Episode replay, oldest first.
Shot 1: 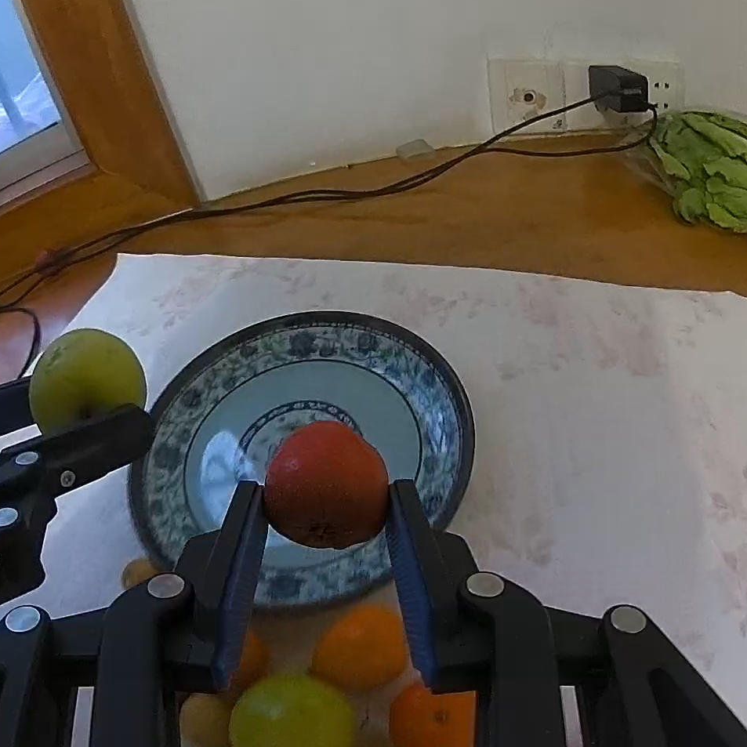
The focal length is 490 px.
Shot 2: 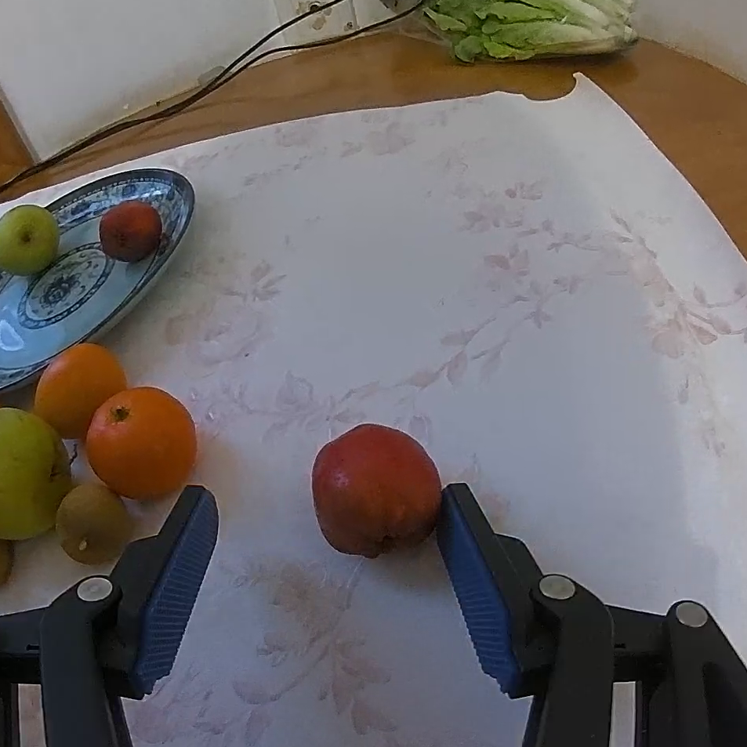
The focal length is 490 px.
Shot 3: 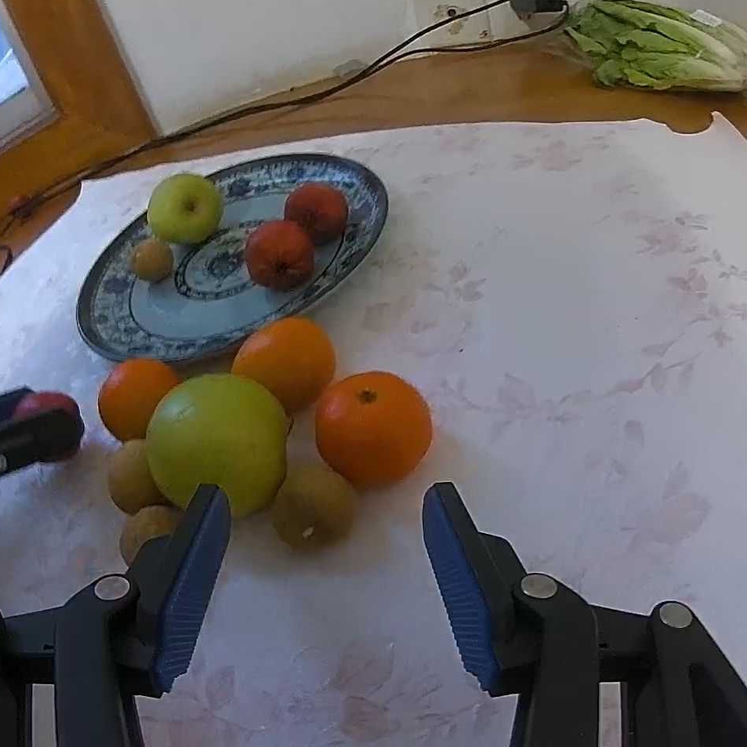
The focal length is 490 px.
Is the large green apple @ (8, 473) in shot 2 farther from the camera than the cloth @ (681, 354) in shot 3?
Nope.
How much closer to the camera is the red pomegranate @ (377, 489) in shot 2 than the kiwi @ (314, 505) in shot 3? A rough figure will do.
1 inch.
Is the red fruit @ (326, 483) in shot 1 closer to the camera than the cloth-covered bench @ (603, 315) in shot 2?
Yep.
